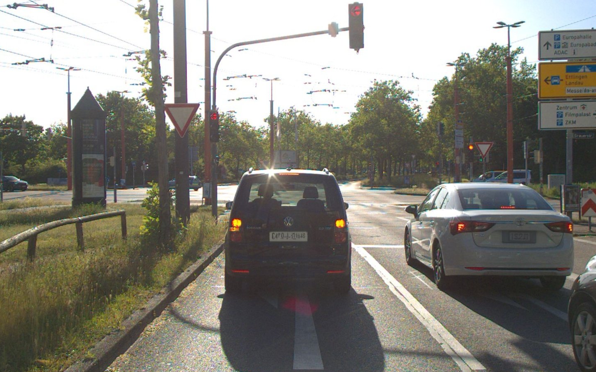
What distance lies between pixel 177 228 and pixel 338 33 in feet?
23.5

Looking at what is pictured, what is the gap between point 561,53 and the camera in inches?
900

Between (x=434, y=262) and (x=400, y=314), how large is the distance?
8.80ft

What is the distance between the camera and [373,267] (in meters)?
11.6

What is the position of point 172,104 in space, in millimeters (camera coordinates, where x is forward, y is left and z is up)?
(14923, 2828, 1745)

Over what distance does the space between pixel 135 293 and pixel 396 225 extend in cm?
1563

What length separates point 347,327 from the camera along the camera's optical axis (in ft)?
22.8

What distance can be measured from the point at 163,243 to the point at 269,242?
4212mm

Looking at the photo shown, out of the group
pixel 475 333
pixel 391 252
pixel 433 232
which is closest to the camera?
pixel 475 333

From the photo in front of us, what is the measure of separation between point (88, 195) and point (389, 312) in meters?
24.9

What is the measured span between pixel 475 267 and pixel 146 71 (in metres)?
7.27

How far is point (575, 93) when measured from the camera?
22815 mm

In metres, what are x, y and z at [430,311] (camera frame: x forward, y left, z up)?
(7.79, -1.55, -1.39)

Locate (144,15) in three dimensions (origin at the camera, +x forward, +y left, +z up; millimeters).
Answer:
(12847, 2981, 3153)

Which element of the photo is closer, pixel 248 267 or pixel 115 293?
pixel 115 293

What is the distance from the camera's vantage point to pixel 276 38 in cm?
1810

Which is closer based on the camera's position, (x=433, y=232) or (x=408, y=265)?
(x=433, y=232)

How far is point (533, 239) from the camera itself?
8.72m

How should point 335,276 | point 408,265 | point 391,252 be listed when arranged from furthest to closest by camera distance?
point 391,252 > point 408,265 > point 335,276

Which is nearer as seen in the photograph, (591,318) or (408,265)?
(591,318)

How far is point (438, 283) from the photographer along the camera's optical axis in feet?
32.8

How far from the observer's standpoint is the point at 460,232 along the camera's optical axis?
28.8ft

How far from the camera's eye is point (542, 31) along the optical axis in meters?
22.9
